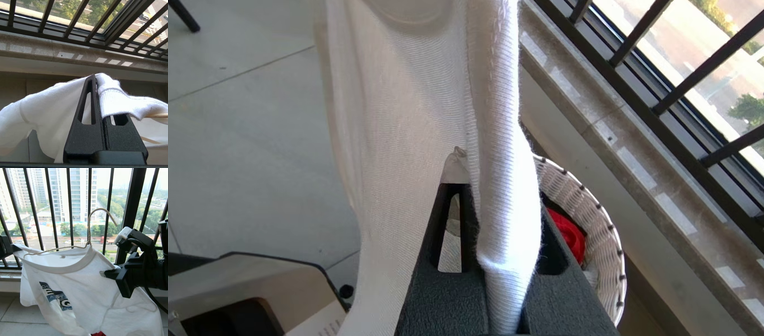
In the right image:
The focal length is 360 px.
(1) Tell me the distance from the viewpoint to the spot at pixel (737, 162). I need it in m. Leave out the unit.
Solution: 0.649
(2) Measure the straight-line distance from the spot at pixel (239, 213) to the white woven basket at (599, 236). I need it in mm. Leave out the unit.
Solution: 808
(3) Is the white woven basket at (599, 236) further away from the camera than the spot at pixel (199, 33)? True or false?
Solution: False
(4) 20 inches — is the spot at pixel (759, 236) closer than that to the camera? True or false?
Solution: False
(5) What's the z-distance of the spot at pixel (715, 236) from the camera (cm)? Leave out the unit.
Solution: 65.4
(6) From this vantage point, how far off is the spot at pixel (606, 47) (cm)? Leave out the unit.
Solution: 73.6
